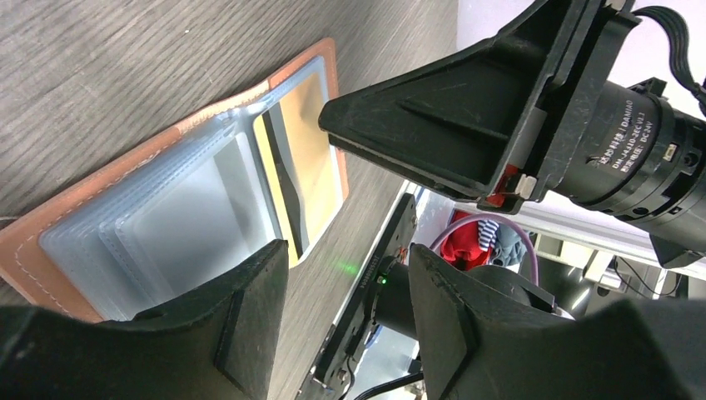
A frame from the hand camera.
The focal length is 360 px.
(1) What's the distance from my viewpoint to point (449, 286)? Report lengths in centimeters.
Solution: The estimated depth of point (449, 286) from the camera is 9.3 cm.
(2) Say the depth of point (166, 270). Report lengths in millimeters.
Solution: From the viewpoint of this photo, point (166, 270) is 112 mm away.
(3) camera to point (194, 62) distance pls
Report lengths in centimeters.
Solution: The z-distance from the camera to point (194, 62) is 11.8 cm.
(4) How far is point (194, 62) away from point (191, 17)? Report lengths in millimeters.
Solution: The direct distance between point (194, 62) and point (191, 17) works out to 13 mm.
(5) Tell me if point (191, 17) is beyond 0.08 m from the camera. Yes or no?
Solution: Yes.
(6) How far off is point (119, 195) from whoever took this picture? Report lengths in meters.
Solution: In camera coordinates, point (119, 195) has a depth of 0.098 m.
